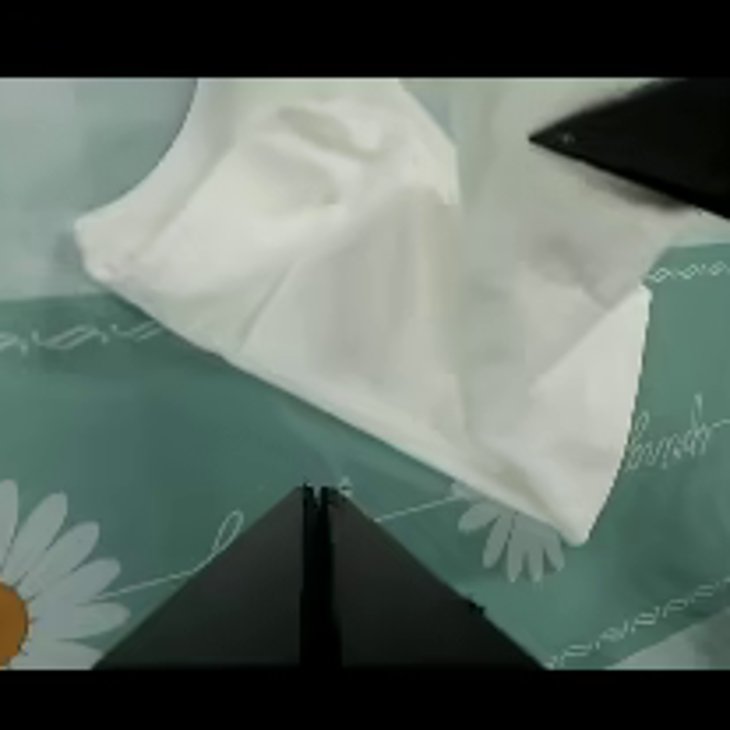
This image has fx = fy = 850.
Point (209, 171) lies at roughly 41.1 cm from the camera.
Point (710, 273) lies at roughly 63.9 cm from the camera.
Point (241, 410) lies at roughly 40.3 cm from the camera.
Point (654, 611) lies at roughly 56.6 cm from the camera.
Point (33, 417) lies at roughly 34.6 cm from the camera.
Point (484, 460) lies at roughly 49.1 cm from the camera.
